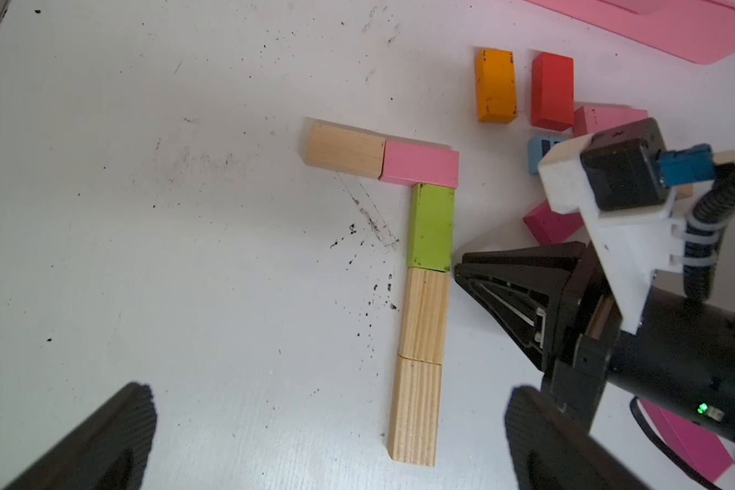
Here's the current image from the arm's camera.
[INFO] end effector tip to the light pink block seen at 416,164 distance: 21.0 cm
[INFO] the plain wood block seen at 419,378 lateral side: right
[INFO] the lime green block seen at 434,198 from gripper fingertips: 20.3 cm
